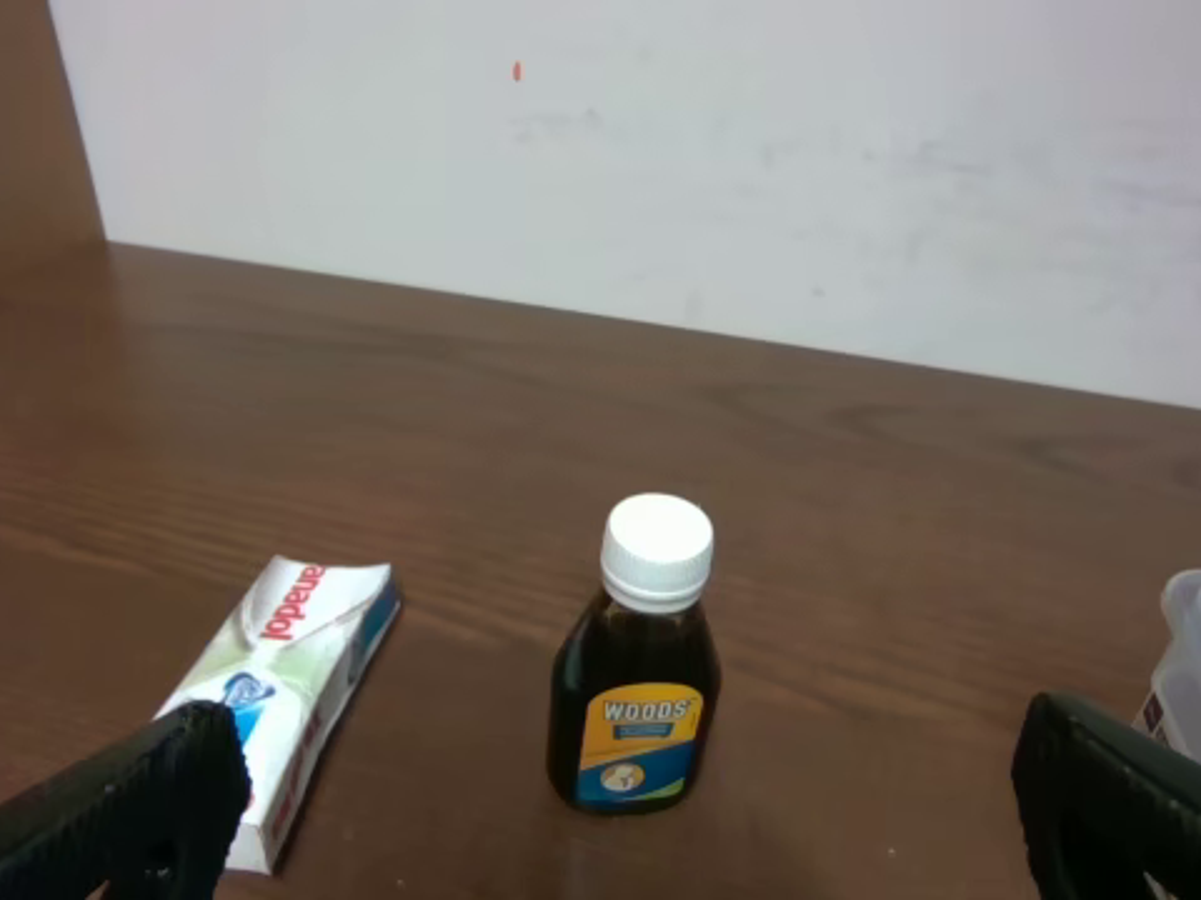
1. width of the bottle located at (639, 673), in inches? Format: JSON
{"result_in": 1.8}
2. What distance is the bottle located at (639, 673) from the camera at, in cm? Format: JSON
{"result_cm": 23.1}
